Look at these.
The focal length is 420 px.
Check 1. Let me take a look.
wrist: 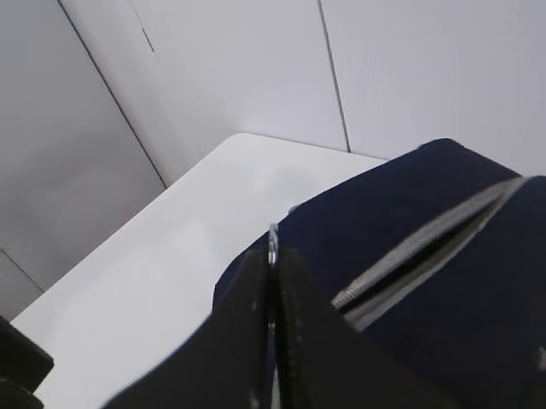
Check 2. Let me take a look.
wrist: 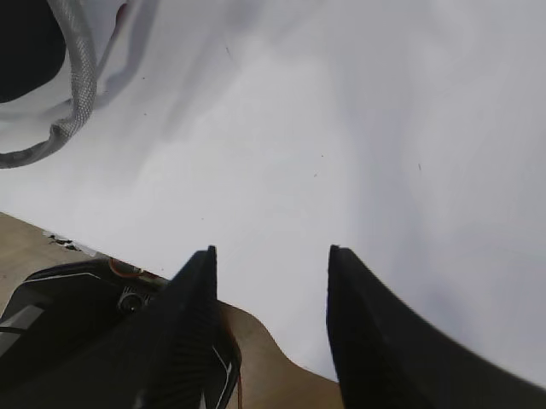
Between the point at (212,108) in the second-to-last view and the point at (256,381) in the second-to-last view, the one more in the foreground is the point at (256,381) in the second-to-last view.
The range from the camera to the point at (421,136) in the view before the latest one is 55 cm.
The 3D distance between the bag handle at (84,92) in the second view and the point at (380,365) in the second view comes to 28 cm.
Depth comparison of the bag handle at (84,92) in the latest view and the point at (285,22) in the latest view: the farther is the point at (285,22) in the latest view.
